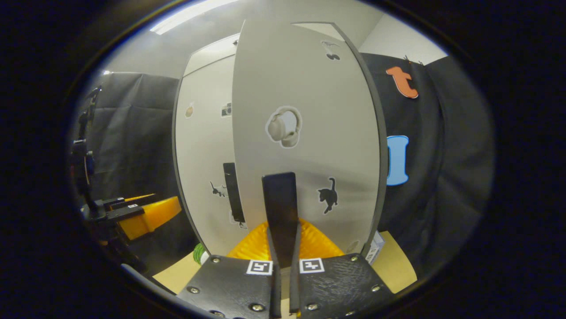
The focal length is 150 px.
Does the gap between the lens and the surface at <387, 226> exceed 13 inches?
yes
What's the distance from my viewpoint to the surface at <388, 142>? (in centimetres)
56.5 centimetres
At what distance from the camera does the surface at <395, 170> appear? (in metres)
0.572 metres
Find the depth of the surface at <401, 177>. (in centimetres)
56.4 centimetres
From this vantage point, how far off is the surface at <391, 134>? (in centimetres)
55.2 centimetres
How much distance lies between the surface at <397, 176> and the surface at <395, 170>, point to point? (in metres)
0.039 metres
